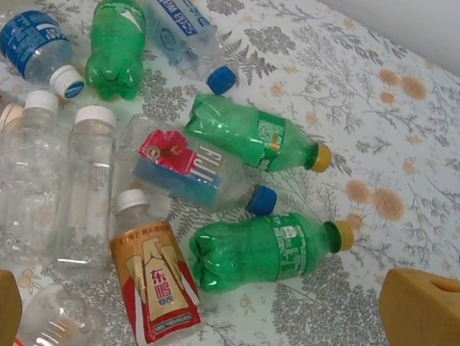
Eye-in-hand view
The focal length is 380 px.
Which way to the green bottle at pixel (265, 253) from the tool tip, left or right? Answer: right
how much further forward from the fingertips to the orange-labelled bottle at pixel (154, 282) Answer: about 155 millimetres
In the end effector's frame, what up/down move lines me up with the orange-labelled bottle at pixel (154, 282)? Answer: 155 millimetres down
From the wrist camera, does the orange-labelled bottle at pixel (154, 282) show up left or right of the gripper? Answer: left
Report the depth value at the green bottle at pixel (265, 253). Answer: about 334 millimetres
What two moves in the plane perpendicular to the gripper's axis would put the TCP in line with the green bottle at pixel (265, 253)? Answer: 58 millimetres right, then 156 millimetres down
